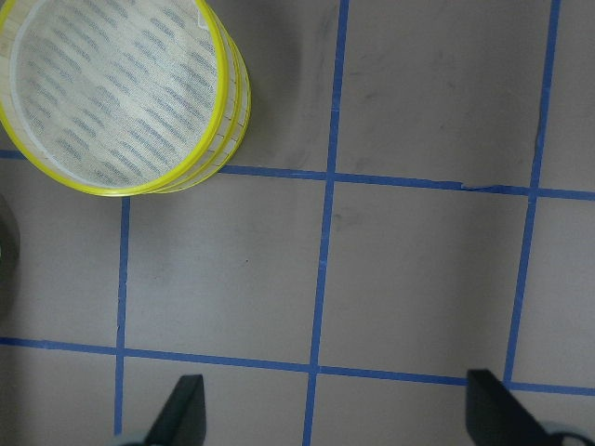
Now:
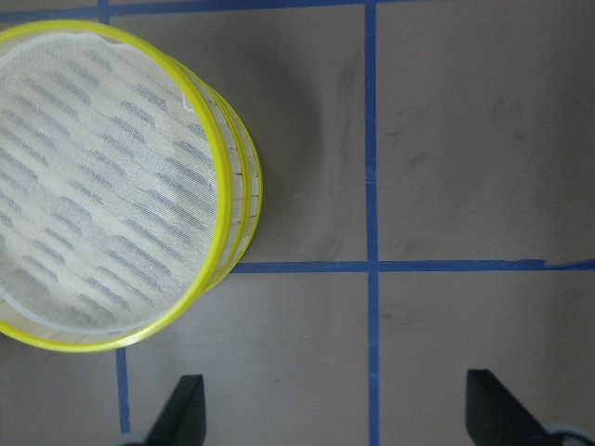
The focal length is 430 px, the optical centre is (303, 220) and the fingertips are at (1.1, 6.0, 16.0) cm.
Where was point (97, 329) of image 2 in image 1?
[114, 186]
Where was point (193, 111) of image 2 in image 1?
[206, 26]
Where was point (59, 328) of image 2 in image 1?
[86, 182]
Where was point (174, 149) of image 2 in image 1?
[187, 57]
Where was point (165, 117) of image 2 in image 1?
[182, 33]
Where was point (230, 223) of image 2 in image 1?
[223, 115]
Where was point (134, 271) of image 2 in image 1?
[148, 147]
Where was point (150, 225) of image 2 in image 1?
[163, 113]
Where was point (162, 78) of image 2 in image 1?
[183, 3]
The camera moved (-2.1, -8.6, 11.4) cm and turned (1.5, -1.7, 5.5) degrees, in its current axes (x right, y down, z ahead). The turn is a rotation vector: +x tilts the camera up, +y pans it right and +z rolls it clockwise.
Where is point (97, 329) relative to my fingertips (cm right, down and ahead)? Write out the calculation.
Same point in image 1: (114, 186)
Lens distortion: small
With the camera's turn undone = (114, 186) rotated by (-1.5, 1.7, -5.5) degrees = (127, 215)
Disparity in y = 215 - 329 = -114 px
Pixels from centre = 215 - 220 = -5 px
Depth = (focal length * move down - pixels from centre * move ahead) / disparity = (430 * (-8.6) - (-5) * 11.4) / (-114) = (-3698 - (-57)) / (-114) = -3641 / (-114) = 31.9 cm
Right of the camera = (x - centre x) * depth / focal length = (97 - 303) * 31.9 / 430 = -15.3 cm
Down from the camera = (y - centre y) * depth / focal length = (329 - 220) * 31.9 / 430 = 8.1 cm
Offset = (right, down, depth) - fingertips = (-15.3, 8.1, 31.9) - (1.1, 6.0, 16.0) = (-16.4, 2.1, 15.9) cm
Is that point where the fingertips would close? no
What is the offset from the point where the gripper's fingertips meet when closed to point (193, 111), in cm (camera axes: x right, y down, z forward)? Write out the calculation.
Same point in image 1: (206, 26)
Lens distortion: small
With the camera's turn undone = (206, 26) rotated by (-1.5, 1.7, -5.5) degrees = (203, 50)
Disparity in y = 50 - 111 = -61 px
Pixels from centre = 50 - 220 = -170 px
Depth = (focal length * move down - pixels from centre * move ahead) / disparity = (430 * (-8.6) - (-170) * 11.4) / (-61) = (-3698 - (-1938)) / (-61) = -1760 / (-61) = 28.9 cm
Right of the camera = (x - centre x) * depth / focal length = (193 - 303) * 28.9 / 430 = -7.4 cm
Down from the camera = (y - centre y) * depth / focal length = (111 - 220) * 28.9 / 430 = -7.3 cm
Offset = (right, down, depth) - fingertips = (-7.4, -7.3, 28.9) - (1.1, 6.0, 16.0) = (-8.5, -13.3, 12.9) cm
Is that point where the fingertips would close? no
